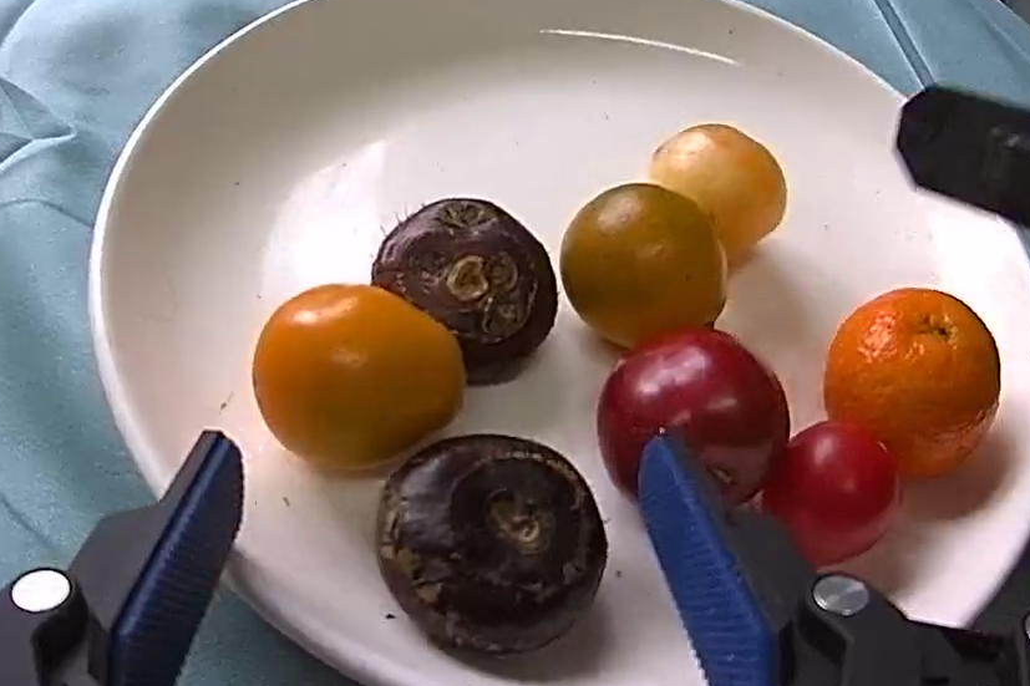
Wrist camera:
After turning the image 90 degrees counterclockwise, is the mandarin @ (913,380) below or above the orange tomato @ (359,377)? Answer: Above.
If each half of the frame held a separate inventory, which half's inventory, left or right, would be missing the mandarin @ (913,380)? Answer: Left.
